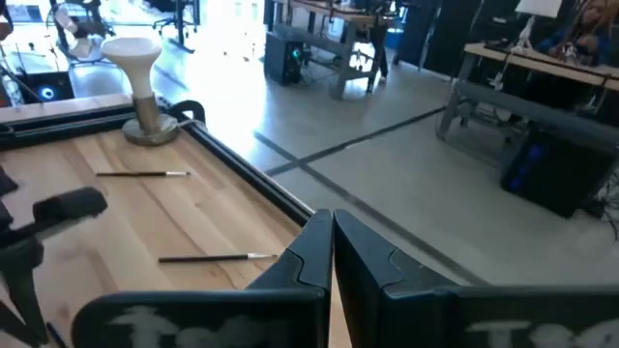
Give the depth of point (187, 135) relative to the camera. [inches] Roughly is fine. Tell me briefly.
Point (187, 135) sits 25 inches from the camera.
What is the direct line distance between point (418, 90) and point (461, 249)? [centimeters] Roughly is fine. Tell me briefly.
The vector from point (418, 90) to point (461, 249) has a length of 274 centimeters.
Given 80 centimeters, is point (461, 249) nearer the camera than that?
No
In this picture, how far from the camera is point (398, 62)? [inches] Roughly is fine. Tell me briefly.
From where the picture was taken, point (398, 62) is about 191 inches away.
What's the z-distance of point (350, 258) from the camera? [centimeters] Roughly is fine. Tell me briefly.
The distance between the lens and point (350, 258) is 8 centimeters.
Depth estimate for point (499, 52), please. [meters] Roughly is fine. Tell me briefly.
In this image, the depth of point (499, 52) is roughly 2.26 meters.
